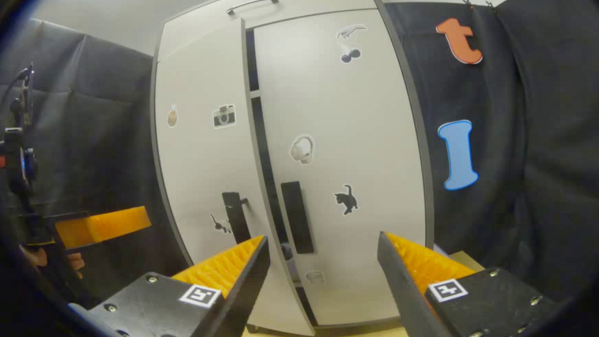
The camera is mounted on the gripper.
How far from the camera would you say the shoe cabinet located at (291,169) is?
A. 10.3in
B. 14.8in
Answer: B.
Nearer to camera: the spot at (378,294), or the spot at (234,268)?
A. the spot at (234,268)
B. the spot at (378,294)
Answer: A.
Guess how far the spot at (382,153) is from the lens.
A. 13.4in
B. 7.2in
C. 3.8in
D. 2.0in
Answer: A.
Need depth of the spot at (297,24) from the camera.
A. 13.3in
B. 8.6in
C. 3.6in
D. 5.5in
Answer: A.
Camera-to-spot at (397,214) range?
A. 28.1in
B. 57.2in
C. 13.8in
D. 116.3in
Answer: C.
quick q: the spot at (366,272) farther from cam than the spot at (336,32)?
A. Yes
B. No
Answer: A.
